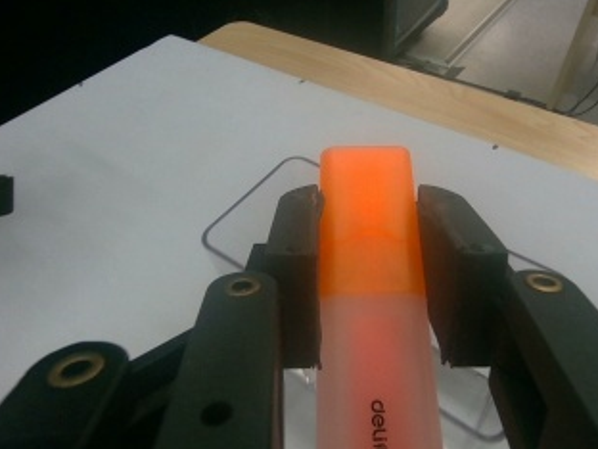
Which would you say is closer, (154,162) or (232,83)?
(154,162)

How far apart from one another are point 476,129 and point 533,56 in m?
1.490

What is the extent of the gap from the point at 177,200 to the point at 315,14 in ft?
3.843

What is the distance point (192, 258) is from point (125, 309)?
0.052 metres

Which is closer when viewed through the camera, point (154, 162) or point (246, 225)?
point (246, 225)

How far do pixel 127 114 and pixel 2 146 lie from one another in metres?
0.110

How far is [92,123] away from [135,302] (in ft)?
0.709

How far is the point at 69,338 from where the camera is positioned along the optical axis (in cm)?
26.3

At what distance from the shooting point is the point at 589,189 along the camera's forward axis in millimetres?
287

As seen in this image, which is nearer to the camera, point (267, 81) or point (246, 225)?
point (246, 225)

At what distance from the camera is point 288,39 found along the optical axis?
20.21 inches

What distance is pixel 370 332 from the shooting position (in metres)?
0.076

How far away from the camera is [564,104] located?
1.317 m

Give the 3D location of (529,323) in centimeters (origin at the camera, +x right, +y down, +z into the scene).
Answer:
(3.5, 1.5, 5.9)

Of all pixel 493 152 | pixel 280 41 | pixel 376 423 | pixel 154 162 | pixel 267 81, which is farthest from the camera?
pixel 280 41

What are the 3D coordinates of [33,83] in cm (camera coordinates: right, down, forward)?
(-52.4, -28.0, 87.6)

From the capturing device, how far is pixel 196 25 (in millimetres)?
1150

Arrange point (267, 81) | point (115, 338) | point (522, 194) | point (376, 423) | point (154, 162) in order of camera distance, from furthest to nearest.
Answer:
point (267, 81) → point (154, 162) → point (522, 194) → point (115, 338) → point (376, 423)

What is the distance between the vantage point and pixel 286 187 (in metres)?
0.324

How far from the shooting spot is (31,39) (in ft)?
2.760

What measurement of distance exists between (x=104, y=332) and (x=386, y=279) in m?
0.233

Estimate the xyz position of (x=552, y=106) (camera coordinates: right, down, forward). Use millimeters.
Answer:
(846, -394, 1307)

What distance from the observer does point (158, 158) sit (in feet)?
1.198
